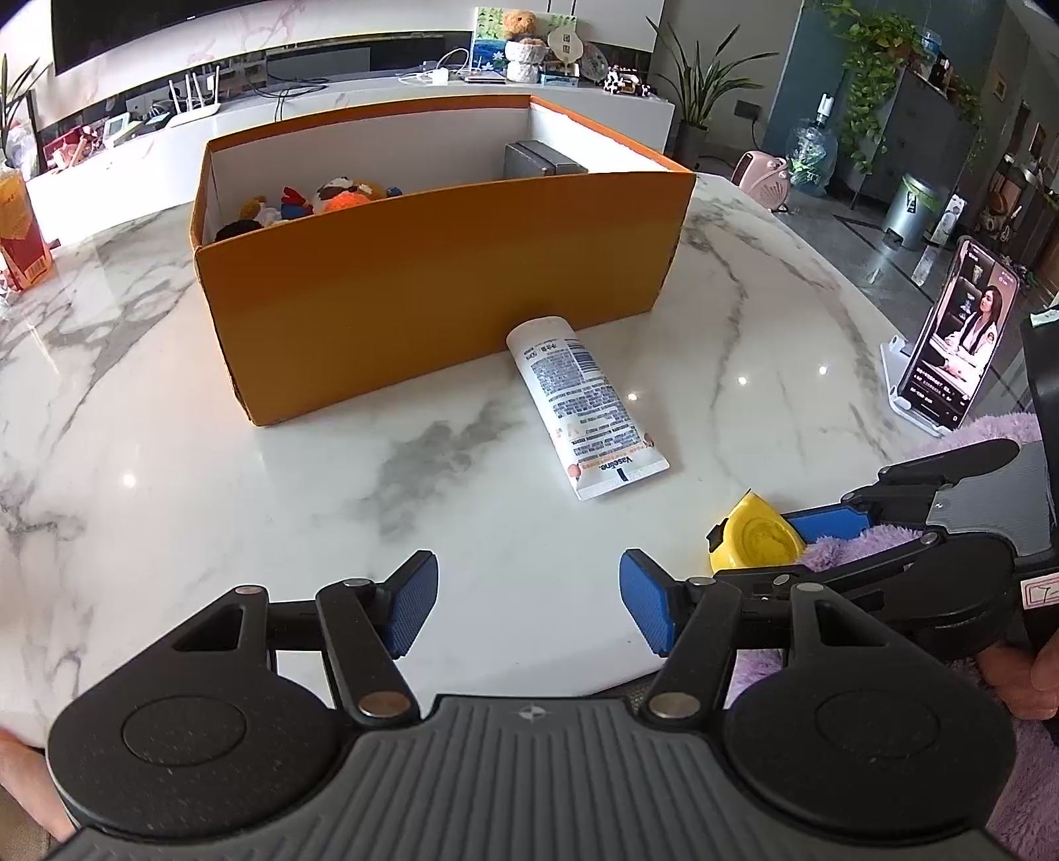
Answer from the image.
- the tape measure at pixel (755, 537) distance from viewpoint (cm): 21.5
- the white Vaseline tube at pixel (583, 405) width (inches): 1.8
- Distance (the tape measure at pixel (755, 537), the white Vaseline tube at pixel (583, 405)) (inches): 4.4
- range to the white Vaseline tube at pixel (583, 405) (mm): 261
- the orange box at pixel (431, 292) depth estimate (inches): 9.6
